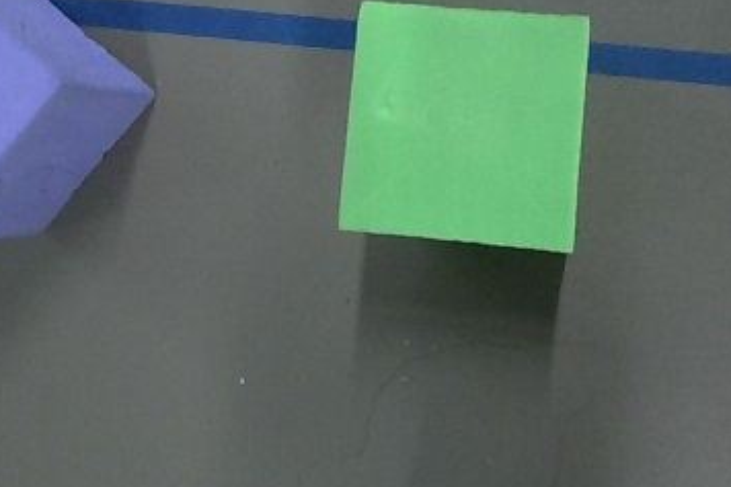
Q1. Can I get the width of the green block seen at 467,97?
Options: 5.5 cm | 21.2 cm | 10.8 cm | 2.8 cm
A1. 5.5 cm

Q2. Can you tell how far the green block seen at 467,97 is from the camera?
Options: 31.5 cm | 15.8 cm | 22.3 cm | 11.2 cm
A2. 22.3 cm

